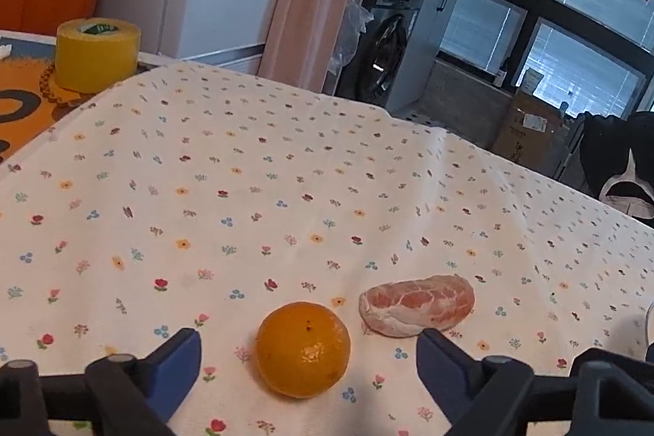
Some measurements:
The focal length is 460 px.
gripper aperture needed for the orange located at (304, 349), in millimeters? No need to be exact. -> 41 mm
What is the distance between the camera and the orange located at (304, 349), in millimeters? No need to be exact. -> 172 mm
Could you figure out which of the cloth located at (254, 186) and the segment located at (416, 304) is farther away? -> the cloth
